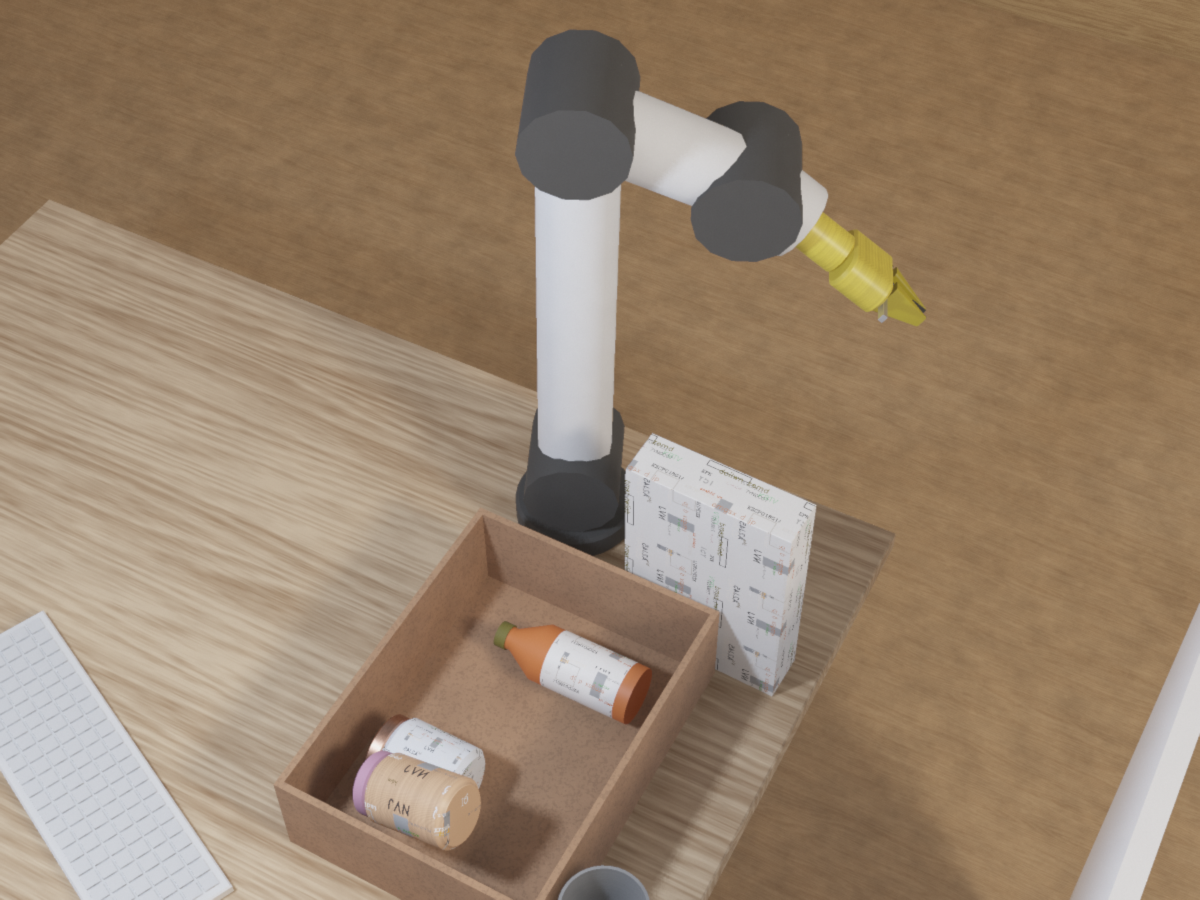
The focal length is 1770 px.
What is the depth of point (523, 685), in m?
1.984
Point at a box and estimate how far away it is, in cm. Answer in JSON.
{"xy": [722, 552], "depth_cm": 183.2}
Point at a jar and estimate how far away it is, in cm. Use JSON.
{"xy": [417, 799], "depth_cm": 172.7}
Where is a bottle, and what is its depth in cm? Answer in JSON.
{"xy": [578, 669], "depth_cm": 192.3}
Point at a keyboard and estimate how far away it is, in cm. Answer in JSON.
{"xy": [91, 780], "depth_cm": 189.4}
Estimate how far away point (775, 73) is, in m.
4.188
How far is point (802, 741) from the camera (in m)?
3.027
